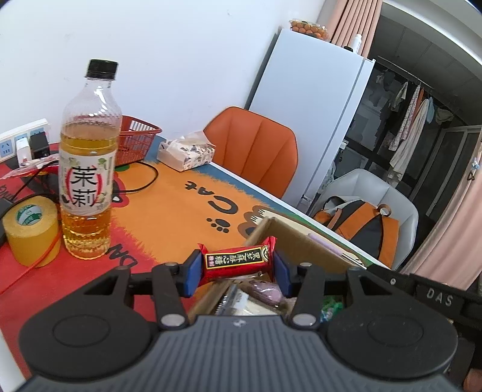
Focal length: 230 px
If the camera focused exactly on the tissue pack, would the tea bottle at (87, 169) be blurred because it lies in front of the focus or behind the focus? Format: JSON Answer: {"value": "in front of the focus"}
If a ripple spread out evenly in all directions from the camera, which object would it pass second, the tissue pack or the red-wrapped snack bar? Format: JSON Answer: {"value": "the tissue pack"}
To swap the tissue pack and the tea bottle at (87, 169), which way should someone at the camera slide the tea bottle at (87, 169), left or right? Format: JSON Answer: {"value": "right"}
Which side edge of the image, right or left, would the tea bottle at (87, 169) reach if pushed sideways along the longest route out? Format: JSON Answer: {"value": "right"}
